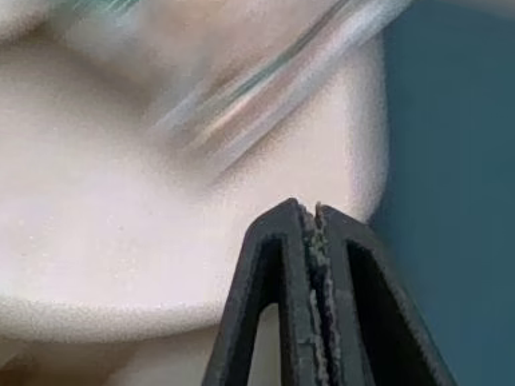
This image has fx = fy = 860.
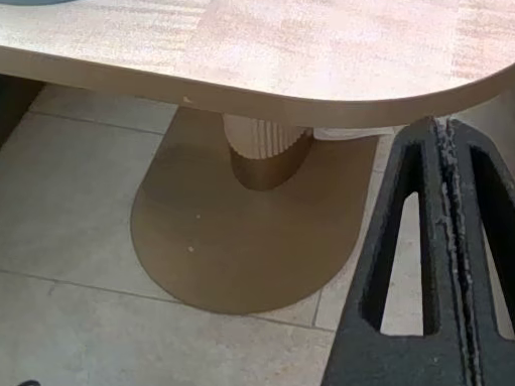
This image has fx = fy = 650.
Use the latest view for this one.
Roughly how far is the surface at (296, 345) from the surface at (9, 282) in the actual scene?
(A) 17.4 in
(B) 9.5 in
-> A
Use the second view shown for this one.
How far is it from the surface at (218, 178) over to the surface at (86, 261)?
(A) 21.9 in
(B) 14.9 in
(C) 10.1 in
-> C
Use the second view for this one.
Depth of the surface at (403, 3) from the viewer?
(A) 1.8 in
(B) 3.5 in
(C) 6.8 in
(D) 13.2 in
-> D
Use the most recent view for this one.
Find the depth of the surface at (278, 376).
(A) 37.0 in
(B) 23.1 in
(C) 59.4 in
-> A
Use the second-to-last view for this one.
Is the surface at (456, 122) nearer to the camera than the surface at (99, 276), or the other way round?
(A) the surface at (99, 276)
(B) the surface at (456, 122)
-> A
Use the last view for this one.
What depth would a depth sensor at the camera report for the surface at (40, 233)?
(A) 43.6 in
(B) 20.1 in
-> A
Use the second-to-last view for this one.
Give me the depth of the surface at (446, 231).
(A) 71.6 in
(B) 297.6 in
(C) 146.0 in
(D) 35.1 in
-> D
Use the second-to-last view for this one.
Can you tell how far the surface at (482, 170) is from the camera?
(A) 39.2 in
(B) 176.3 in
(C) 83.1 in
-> A
